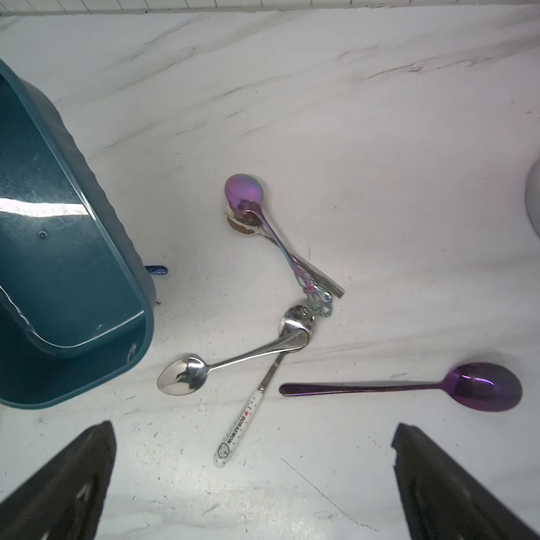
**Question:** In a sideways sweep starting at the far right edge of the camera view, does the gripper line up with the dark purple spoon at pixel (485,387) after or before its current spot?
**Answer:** Before

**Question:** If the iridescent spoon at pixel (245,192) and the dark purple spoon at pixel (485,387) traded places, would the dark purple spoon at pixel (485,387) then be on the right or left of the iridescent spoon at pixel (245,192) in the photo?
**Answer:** Left

